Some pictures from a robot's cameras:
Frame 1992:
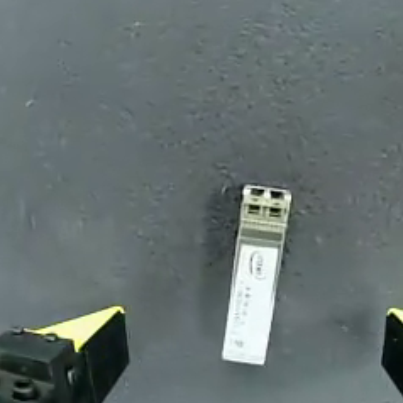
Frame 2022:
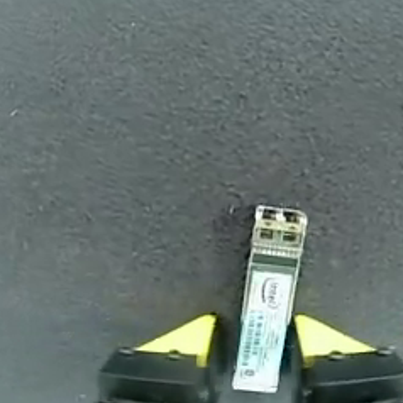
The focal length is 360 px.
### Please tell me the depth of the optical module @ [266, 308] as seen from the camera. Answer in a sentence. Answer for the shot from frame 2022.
The distance between the lens and the optical module @ [266, 308] is 94 mm.

